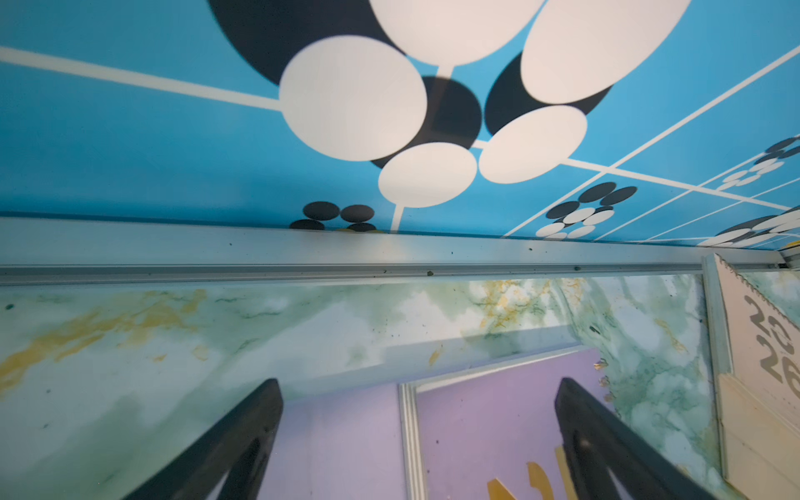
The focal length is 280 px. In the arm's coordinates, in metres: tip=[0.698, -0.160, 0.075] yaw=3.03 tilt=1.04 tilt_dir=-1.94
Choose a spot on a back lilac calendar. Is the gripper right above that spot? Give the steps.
Back lilac calendar: at (497, 411)
Spot straight below the gripper: (369, 396)
Gap right in the image ≈ 0.074 m
Gap up in the image ≈ -0.006 m
Image right, in the arm's axes = (cos(yaw), sin(yaw)) = (cos(3.03), sin(3.03)) = (-0.994, 0.111)
Image up, in the arm's axes = (-sin(yaw), cos(yaw)) = (-0.111, -0.994)
Move = gap right * image right + gap up * image up = 0.074 * (-0.994, 0.111) + (-0.006) * (-0.111, -0.994) = (-0.073, 0.014) m
New position = tip + move = (0.698, -0.160) + (-0.073, 0.014) = (0.625, -0.146) m
Distance to move = sqrt((-0.073)^2 + 0.014^2) = 0.074 m
Lined up (within 0.02 m)? 0.074 >= 0.02, so no
